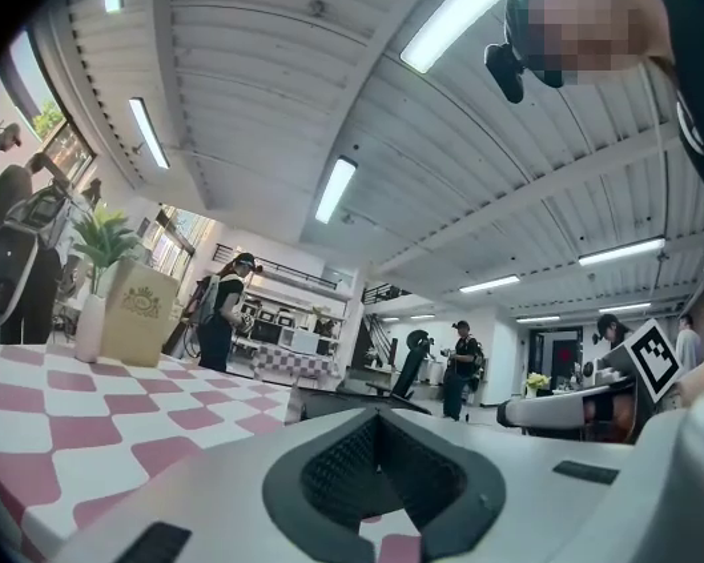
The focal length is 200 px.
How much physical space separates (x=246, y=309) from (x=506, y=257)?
4606 millimetres

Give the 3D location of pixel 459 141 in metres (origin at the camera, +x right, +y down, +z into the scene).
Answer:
(0.979, -1.386, 1.581)

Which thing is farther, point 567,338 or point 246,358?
point 567,338

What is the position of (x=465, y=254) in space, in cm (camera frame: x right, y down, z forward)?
(203.2, -52.4, 329.0)

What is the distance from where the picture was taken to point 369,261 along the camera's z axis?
15.105 feet

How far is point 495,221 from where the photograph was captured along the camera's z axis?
2.318m

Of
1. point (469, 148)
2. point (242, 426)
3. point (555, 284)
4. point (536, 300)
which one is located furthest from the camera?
point (536, 300)

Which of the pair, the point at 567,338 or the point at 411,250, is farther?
the point at 567,338

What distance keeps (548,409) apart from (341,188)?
7.790 feet

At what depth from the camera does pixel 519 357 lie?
451.2 centimetres

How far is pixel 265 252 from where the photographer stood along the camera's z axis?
6063mm

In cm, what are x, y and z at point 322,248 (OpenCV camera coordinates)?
(-66.0, -74.8, 453.8)

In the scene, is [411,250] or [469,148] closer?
[469,148]

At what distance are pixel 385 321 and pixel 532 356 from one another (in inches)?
193.27

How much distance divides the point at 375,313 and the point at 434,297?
1622 mm

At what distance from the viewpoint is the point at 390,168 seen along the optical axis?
85.69 inches

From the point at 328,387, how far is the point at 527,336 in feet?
21.055

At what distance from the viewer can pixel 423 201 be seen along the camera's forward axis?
8.196 ft

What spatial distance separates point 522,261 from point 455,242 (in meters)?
1.341

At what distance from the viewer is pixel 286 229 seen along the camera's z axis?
13.103ft

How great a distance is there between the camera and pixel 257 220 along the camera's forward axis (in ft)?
12.893

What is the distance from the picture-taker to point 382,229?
334.2cm

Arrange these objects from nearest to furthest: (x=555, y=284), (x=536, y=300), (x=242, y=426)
(x=242, y=426) → (x=555, y=284) → (x=536, y=300)
